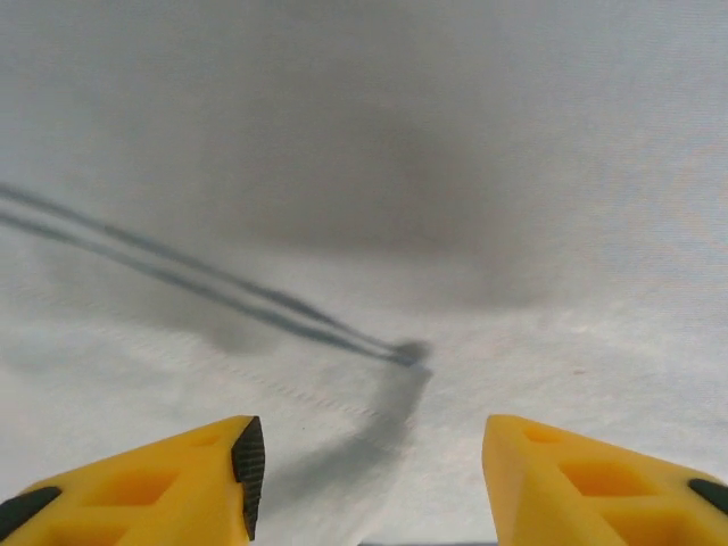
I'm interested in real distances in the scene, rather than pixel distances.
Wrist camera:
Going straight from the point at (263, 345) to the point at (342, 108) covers 64 mm.
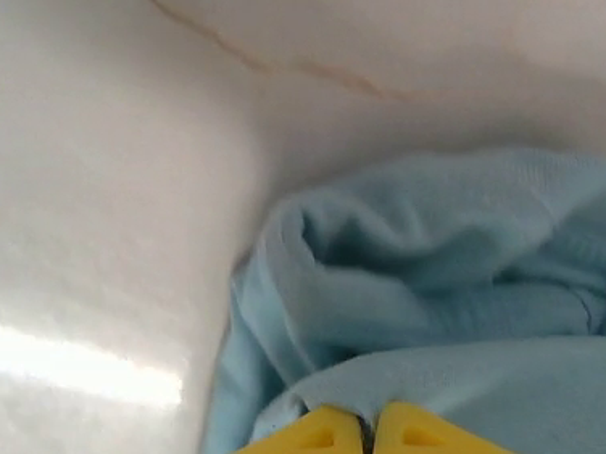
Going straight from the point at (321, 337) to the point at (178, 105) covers 50 mm.
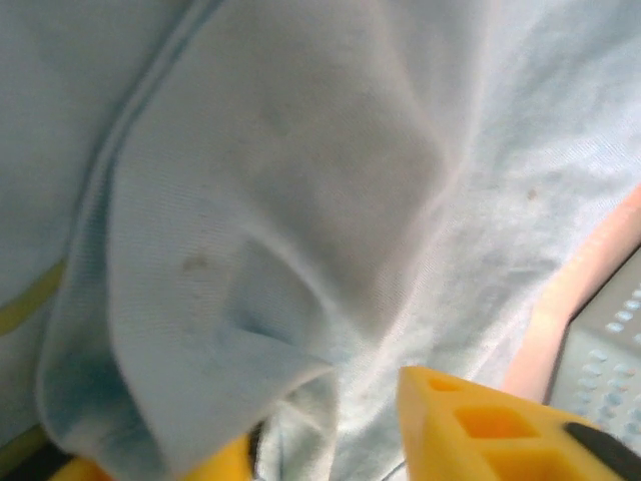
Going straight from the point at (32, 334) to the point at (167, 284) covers 21 mm.
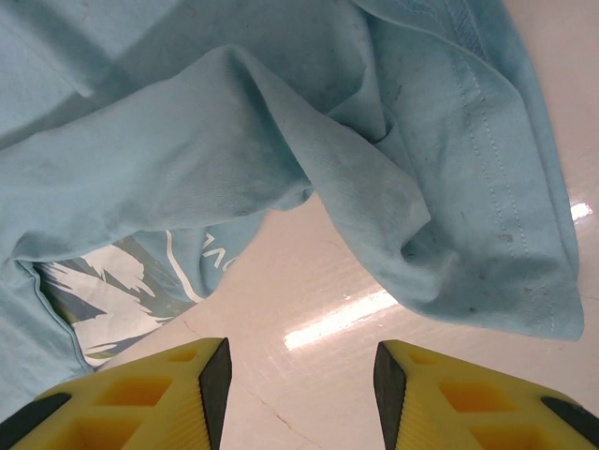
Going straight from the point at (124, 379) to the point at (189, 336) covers 172 mm.
